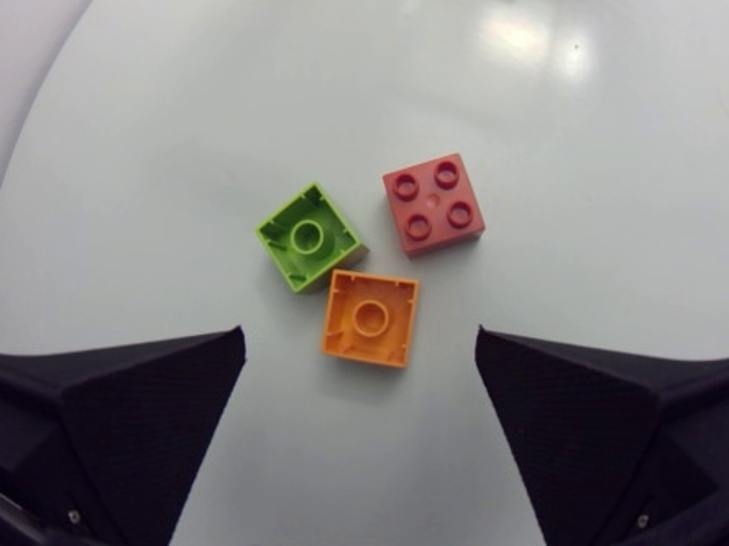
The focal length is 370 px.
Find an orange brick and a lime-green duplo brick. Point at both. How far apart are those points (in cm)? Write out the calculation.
Orange brick: pixel (371, 300), depth: about 13.7 cm
Lime-green duplo brick: pixel (306, 235), depth: about 14.7 cm
Gap in the image plane: about 3.6 cm
Depth gap = 14.7 - 13.7 = 1.0 cm
Total distance = sqrt(gap in the image plane^2 + depth gap^2) = sqrt(3.6^2 + 1.0^2) = 3.7 cm
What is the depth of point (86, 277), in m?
0.19
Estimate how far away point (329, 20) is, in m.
0.18
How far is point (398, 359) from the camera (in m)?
0.13
